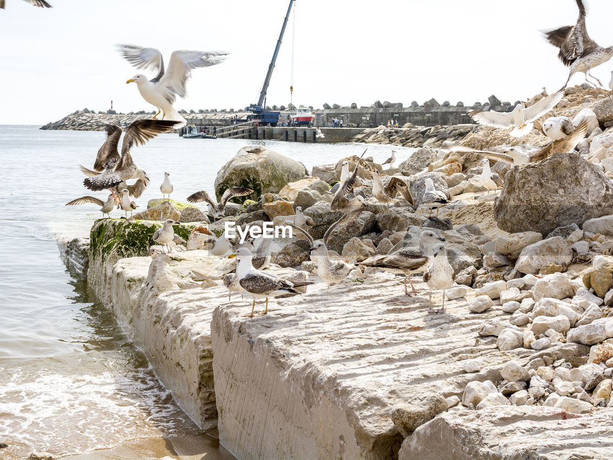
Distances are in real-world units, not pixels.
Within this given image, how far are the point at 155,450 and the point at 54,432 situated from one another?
1046mm

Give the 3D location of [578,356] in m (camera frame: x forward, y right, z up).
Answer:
(3.78, 1.72, -0.80)

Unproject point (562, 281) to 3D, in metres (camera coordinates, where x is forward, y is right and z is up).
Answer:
(4.72, 2.02, -0.40)

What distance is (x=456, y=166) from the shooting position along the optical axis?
13.9 meters

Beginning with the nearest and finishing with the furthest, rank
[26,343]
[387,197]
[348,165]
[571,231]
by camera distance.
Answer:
[571,231] < [26,343] < [387,197] < [348,165]

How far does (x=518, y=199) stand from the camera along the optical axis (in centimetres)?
668

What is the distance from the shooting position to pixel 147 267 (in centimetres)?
816

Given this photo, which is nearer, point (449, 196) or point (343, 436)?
point (343, 436)

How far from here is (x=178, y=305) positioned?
19.8 ft

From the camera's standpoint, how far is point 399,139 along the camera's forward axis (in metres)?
47.7

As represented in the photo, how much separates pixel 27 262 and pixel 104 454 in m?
8.27

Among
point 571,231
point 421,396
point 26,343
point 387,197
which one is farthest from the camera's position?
point 387,197

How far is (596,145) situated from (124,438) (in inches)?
348

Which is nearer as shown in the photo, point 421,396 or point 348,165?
point 421,396

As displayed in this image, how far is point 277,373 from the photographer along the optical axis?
3998 millimetres

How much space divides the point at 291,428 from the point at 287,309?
1298 mm

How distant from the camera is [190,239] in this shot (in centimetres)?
942

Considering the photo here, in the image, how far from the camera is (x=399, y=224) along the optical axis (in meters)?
8.60

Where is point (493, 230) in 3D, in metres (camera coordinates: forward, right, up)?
(7.93, 2.48, 0.00)

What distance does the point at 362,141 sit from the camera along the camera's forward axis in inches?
2115

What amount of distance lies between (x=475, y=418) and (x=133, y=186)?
1097 centimetres

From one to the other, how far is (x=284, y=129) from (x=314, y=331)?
59265 millimetres

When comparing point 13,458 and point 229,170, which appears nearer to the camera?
point 13,458
